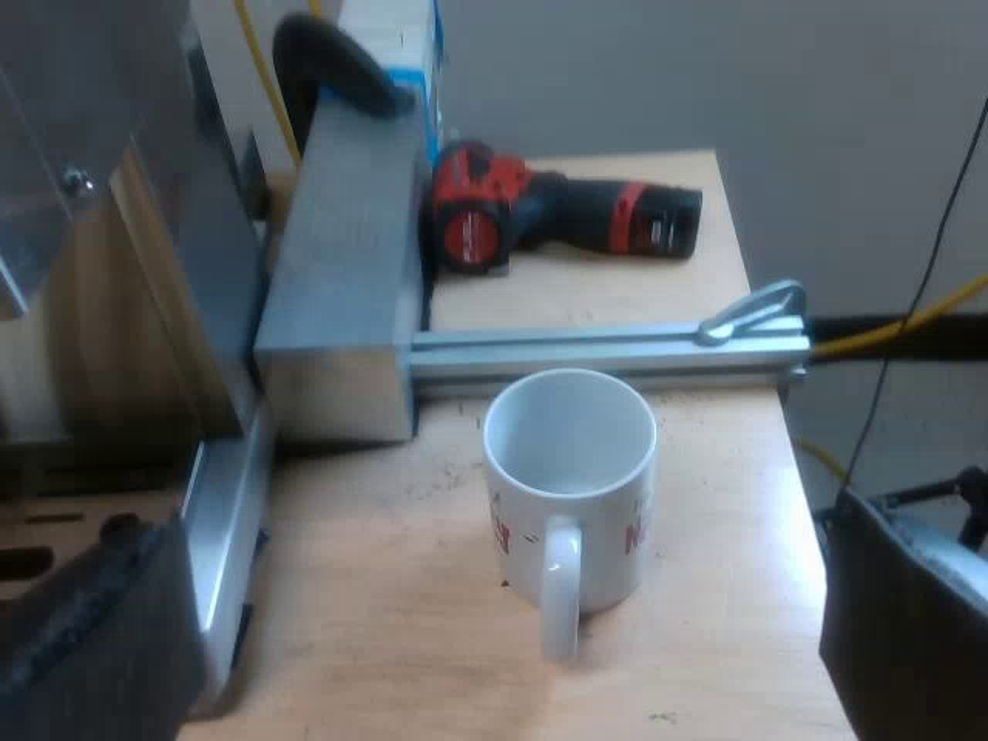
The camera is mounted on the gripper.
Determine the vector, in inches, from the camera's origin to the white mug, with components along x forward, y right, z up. (19.0, 1.3, -1.0)
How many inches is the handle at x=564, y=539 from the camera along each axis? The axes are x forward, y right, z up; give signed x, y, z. (16.0, 1.0, -2.6)
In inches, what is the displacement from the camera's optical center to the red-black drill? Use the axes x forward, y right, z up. (24.9, -0.4, 4.7)
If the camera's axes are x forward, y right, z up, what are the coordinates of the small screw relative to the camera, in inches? (13.3, -6.0, 2.8)
